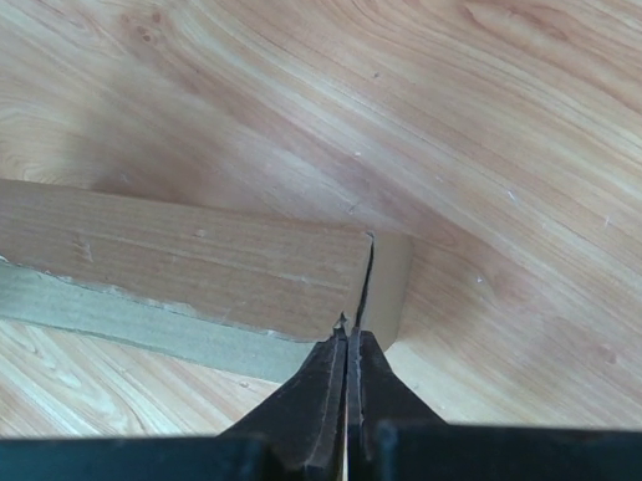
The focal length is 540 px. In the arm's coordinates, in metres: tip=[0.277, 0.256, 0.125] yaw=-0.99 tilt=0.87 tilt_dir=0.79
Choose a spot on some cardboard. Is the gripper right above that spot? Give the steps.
Cardboard: at (217, 287)
Going straight down, the gripper lands at: (384, 314)
Offset right in the image ≈ -0.028 m
Offset up in the image ≈ 0.017 m
Image right, in the arm's axes = (cos(yaw), sin(yaw)) = (cos(-0.99), sin(-0.99)) = (0.549, -0.836)
Image up, in the arm's axes = (-sin(yaw), cos(yaw)) = (0.836, 0.549)
Move = offset right * image right + offset up * image up = -0.028 * (0.549, -0.836) + 0.017 * (0.836, 0.549) = (-0.001, 0.033) m
Goal = tip + move = (0.277, 0.256) + (-0.001, 0.033) = (0.276, 0.289) m
Length of the move = sqrt((-0.001)^2 + 0.033^2) = 0.033 m
Lined up (within 0.02 m)? 0.033 >= 0.02, so no
